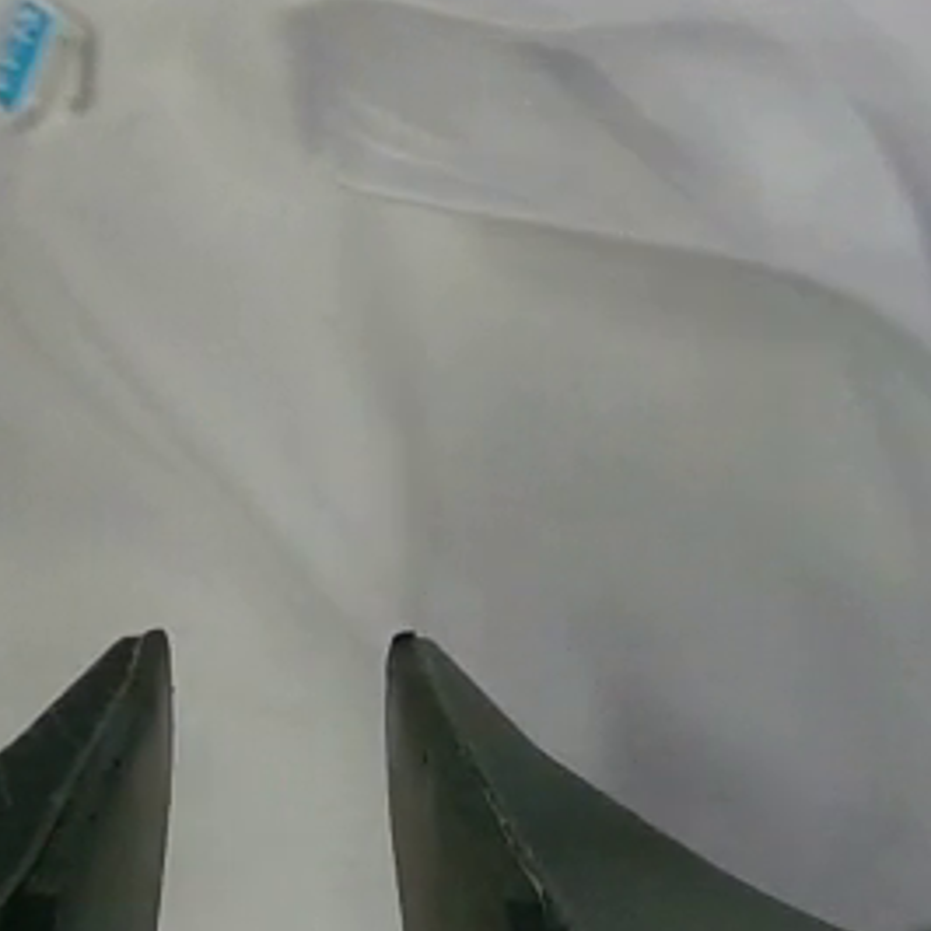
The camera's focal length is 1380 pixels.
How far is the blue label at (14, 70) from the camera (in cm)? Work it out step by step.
Physical size ~ 2.2 cm
Edge pixels: (0, 110), (41, 2)
Size in pixels = sqrt((41 - 0)**2 + (110 - 2)**2) = 116 px
Distance from the camera = focal length * physical size / size in pixels = 1380 * 2.2 / 116 = 26.2 cm
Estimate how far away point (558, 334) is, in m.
0.201
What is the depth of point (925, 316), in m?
0.172
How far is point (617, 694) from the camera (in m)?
0.198
